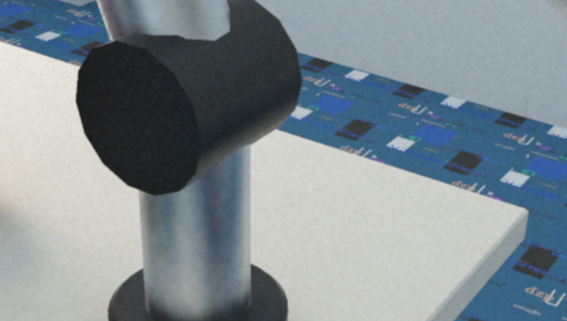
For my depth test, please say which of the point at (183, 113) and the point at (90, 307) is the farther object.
point at (90, 307)
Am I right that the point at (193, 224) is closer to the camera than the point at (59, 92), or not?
yes
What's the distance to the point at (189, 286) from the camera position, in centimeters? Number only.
56.8
